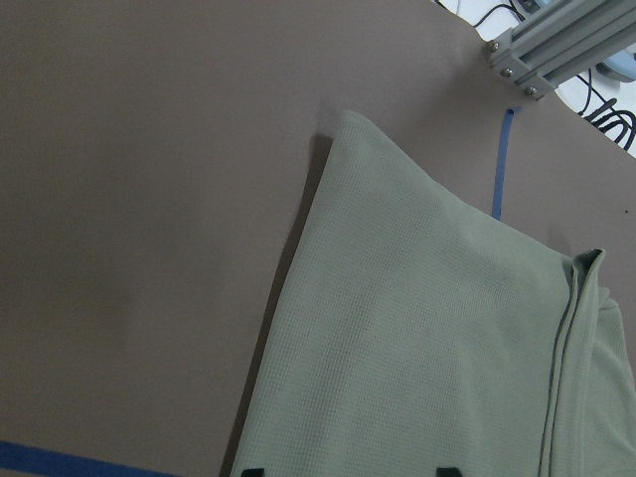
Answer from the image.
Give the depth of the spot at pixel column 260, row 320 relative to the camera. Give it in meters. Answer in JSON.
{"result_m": 0.261}

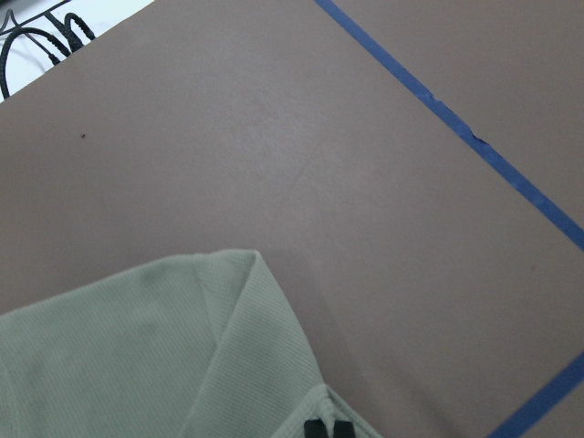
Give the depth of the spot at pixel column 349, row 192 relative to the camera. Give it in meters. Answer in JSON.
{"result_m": 0.279}

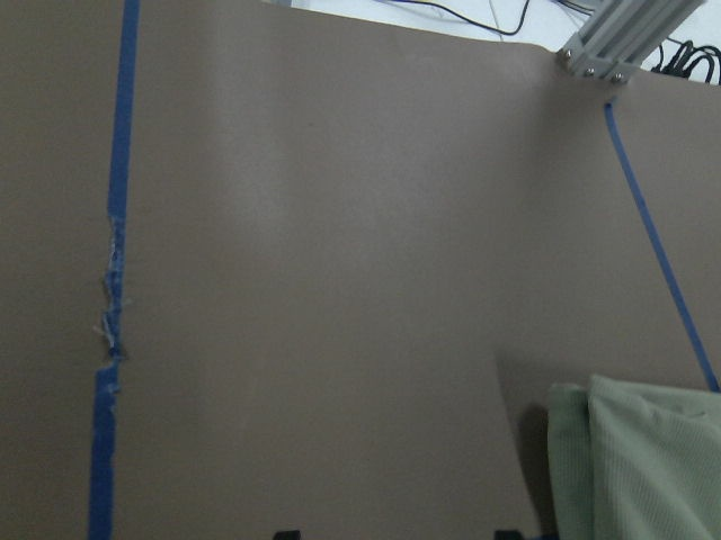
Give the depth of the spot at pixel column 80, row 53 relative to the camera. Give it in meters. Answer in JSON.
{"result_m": 0.334}

